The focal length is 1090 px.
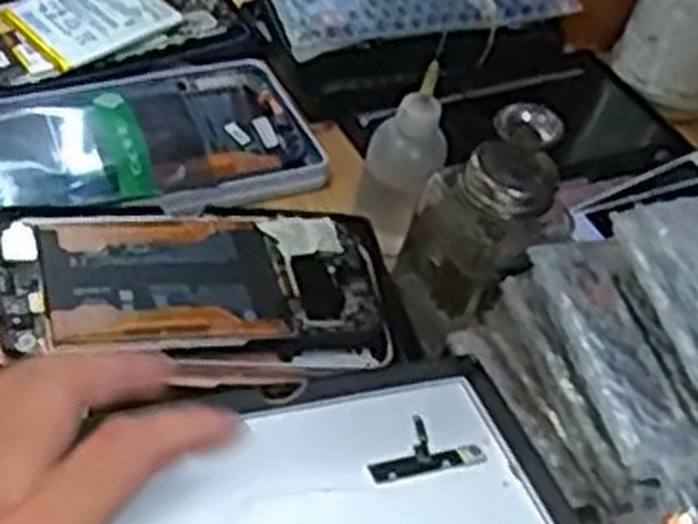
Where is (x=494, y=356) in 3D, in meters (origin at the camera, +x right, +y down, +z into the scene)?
(0.061, 0.041, 0.480)

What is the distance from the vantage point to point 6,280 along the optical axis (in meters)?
0.445

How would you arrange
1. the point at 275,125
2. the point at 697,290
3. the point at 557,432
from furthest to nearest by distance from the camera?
1. the point at 275,125
2. the point at 557,432
3. the point at 697,290

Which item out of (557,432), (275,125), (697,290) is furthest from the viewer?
(275,125)

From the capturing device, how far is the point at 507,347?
18.68 inches

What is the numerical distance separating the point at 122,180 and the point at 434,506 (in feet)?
0.762

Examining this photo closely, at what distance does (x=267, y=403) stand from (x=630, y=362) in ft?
0.445

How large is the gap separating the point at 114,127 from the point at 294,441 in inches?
8.61

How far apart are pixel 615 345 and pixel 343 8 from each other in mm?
282

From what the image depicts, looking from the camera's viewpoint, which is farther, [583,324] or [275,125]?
[275,125]

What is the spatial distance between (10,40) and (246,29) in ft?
0.467

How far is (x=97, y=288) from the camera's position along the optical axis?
451 millimetres

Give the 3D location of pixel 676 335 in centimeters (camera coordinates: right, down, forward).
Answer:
(11.0, 2.6, 39.5)

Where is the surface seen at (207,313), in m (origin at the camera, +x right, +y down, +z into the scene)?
(-0.061, 0.022, 0.460)

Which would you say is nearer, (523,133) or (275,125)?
(523,133)

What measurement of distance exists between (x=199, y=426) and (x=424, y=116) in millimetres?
238

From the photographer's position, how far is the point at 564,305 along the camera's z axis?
16.78 inches

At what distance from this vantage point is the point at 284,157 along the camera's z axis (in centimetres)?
58.5

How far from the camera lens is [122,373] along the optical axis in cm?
34.6

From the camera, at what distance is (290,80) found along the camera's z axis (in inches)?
24.85

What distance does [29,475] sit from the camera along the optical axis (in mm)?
300

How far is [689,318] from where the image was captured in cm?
39.5
